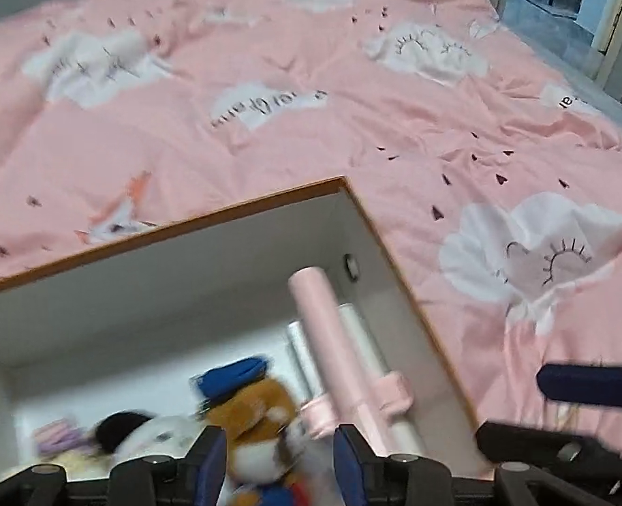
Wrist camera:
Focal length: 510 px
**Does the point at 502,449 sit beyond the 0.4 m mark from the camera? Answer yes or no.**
No

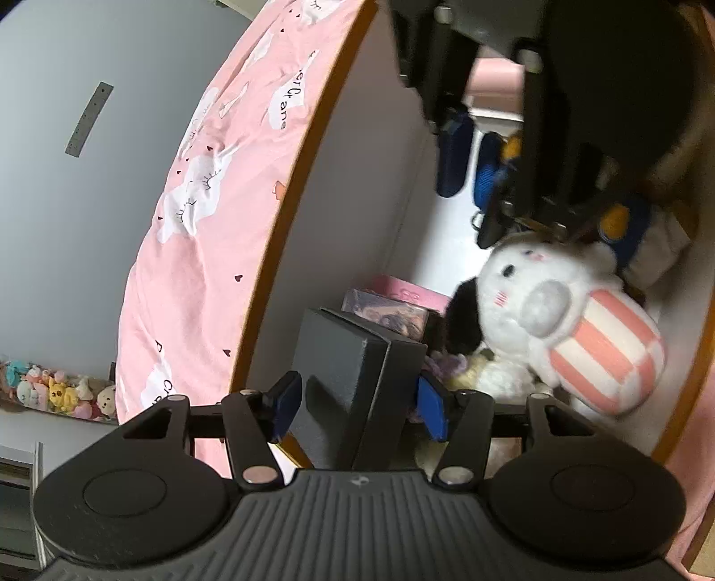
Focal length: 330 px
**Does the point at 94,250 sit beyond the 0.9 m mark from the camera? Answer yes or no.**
Yes

